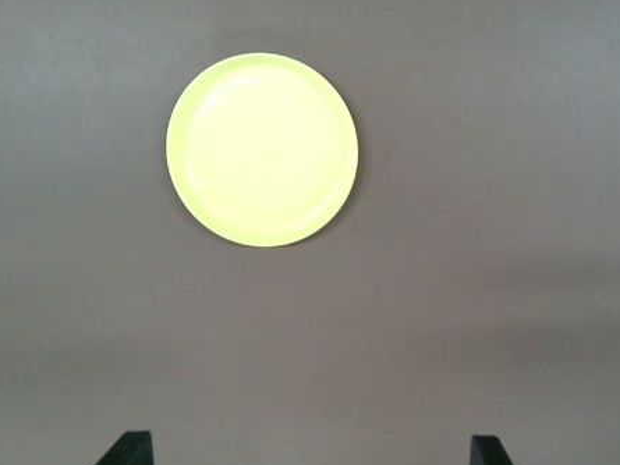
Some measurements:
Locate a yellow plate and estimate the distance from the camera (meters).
262,151, 0.55 m
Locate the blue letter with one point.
There isn't a blue letter in this view.
